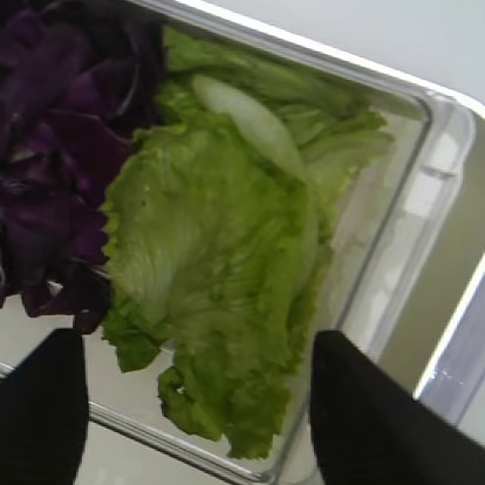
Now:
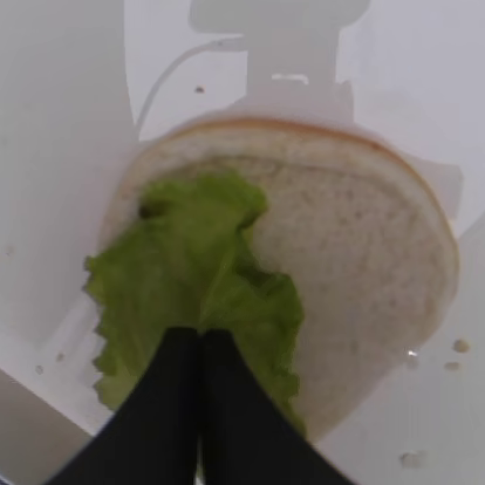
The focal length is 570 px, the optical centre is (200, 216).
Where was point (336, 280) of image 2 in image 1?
out of view
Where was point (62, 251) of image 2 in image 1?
out of view
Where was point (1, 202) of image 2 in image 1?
out of view
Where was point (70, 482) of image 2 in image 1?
on the gripper
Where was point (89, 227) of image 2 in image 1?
out of view
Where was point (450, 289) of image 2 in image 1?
out of view
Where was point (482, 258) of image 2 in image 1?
out of view
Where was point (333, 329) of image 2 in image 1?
out of view
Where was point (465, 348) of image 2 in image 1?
out of view
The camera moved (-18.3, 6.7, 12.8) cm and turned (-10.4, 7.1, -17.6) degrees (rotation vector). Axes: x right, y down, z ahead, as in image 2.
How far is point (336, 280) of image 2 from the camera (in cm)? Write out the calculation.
In image 1: out of view, so can't triangulate
Depth ≈ 13.7 cm
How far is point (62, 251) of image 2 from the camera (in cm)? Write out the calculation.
In image 1: out of view, so can't triangulate
Depth ≈ 16.0 cm
